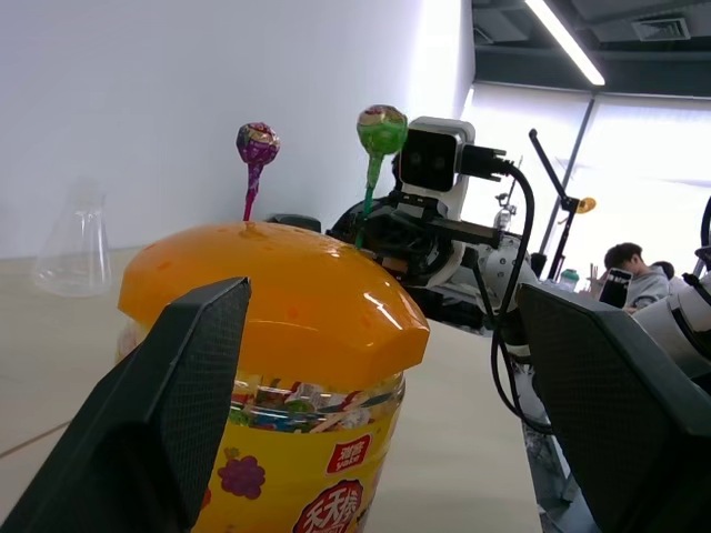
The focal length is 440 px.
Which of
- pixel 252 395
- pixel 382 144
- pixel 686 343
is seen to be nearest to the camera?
pixel 252 395

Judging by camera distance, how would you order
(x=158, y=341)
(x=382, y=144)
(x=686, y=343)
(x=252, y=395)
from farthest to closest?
(x=686, y=343) > (x=382, y=144) > (x=252, y=395) > (x=158, y=341)

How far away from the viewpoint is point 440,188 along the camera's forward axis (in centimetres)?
31.2

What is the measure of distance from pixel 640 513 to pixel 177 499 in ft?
0.225

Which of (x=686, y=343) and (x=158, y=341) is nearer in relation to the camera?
(x=158, y=341)

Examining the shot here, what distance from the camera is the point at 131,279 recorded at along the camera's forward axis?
17.2 cm

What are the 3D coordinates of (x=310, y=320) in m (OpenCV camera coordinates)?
(-0.015, 0.018, 0.153)

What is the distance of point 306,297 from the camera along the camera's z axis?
15.9 centimetres

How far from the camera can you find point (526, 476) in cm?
47.6

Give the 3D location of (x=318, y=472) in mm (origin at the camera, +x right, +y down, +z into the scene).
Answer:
(-14, 78, 166)

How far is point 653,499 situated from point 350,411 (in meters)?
0.113

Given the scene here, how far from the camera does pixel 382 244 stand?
28.4cm

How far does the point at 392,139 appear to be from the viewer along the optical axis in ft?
0.753

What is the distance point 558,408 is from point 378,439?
111 millimetres

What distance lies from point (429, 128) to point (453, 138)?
2.0cm

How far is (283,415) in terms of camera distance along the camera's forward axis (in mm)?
155

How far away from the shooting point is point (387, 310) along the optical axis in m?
0.176

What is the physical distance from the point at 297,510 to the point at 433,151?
23.5 centimetres

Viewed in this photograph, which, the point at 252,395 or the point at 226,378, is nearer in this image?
the point at 226,378

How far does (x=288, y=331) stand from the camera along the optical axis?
0.149 meters

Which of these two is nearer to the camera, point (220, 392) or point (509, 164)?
point (220, 392)

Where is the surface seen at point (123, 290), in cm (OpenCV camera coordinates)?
(-9.1, 0.9, 17.3)
